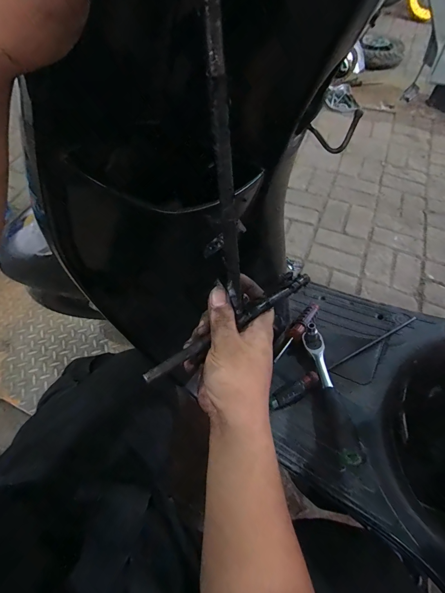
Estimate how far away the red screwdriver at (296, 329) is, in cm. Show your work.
Opposite edges: (315, 303), (273, 361)
Actual span parallel to the image plane: about 15.1 cm
Span in the image = sqrt((315 - 273)^2 + (361 - 303)^2) = 72 px
Focal length: about 300 px
Depth = focal length * actual span / span in the image = 300 * 15.1 / 72 = 62.9 cm
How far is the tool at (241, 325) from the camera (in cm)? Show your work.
Opposite edges: (146, 383), (307, 274)
Actual span parallel to the image plane: about 18.8 cm
Span in the image = sqrt((307 - 146)^2 + (383 - 274)^2) = 194 px
Depth = focal length * actual span / span in the image = 300 * 18.8 / 194 = 29.1 cm
